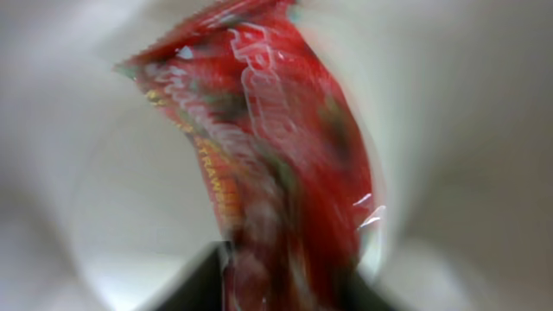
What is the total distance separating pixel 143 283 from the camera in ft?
0.35

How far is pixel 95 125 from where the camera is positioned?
97mm

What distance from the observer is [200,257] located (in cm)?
10.5

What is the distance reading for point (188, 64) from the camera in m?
0.09

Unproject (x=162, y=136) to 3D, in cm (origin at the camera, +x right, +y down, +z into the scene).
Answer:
(-4.0, -0.7, 9.7)

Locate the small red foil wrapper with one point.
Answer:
[276, 147]

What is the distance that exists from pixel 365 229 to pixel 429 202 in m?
0.03

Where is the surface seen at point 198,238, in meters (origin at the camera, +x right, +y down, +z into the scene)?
(-0.029, 0.031, 0.103)

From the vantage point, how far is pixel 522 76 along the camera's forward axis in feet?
0.32

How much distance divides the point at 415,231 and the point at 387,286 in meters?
0.02

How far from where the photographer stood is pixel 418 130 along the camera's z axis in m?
0.10

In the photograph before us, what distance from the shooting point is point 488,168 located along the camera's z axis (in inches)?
4.08

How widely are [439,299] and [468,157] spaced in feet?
0.19

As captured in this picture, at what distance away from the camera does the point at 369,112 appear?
101 mm

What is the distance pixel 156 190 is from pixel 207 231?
2.4 centimetres
